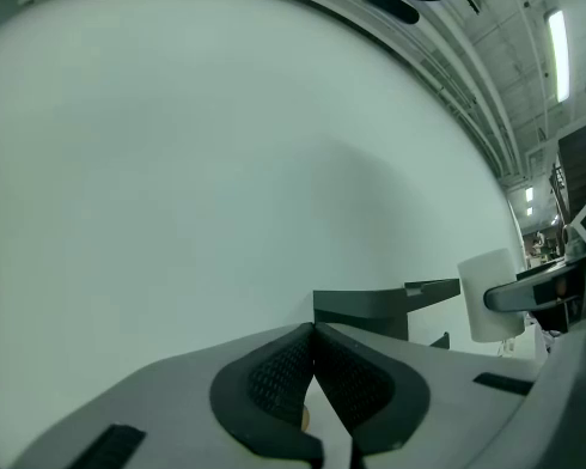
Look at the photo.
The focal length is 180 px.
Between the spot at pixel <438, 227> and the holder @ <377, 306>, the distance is 0.374 meters.
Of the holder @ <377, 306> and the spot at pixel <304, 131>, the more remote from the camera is the spot at pixel <304, 131>.
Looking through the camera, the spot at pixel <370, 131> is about 0.335 meters away.
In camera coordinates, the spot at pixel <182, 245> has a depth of 0.161 meters.
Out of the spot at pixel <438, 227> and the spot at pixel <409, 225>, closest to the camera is the spot at pixel <409, 225>.
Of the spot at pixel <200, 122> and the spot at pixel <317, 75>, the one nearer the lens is the spot at pixel <200, 122>.
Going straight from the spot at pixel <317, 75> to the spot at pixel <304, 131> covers 0.208 meters.
